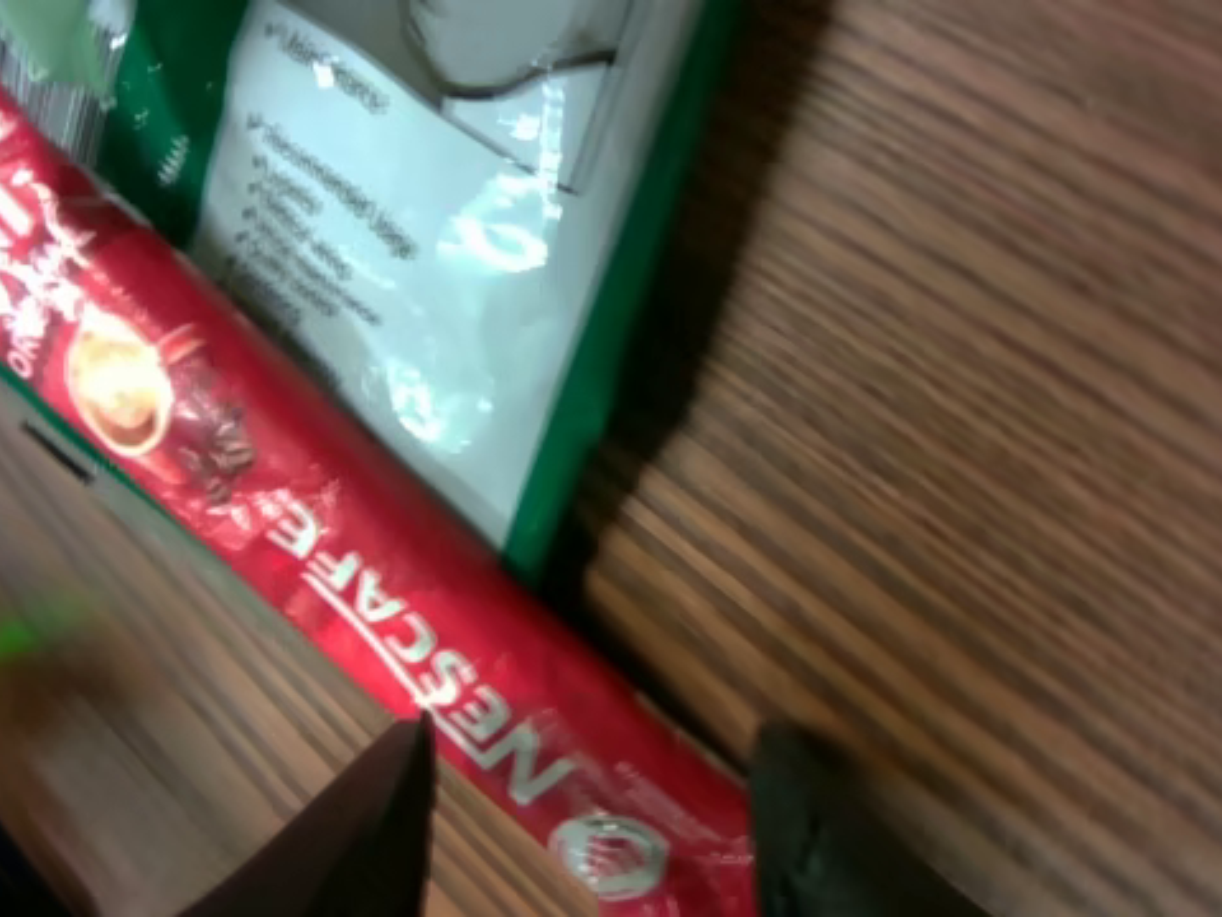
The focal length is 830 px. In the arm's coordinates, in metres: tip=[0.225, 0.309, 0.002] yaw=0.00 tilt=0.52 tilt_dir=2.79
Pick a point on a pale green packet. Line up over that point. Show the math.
Pale green packet: at (403, 161)
Going straight down, the gripper lands at: (588, 760)
Gap right in the picture ≈ -0.021 m
Gap up in the picture ≈ 0.066 m
Picture right, in the arm's axes = (cos(yaw), sin(yaw)) = (cos(0.00), sin(0.00)) = (1.000, 0.000)
Picture up, in the arm's axes = (-sin(yaw), cos(yaw)) = (0.000, 1.000)
Move = gap right * picture right + gap up * picture up = -0.021 * (1.000, 0.000) + 0.066 * (0.000, 1.000) = (-0.021, 0.066) m
Goal = tip + move = (0.225, 0.309) + (-0.021, 0.066) = (0.204, 0.375) m
Distance to move = sqrt((-0.021)^2 + 0.066^2) = 0.069 m
Already lined up (within 0.02 m)? 0.069 >= 0.02, so no
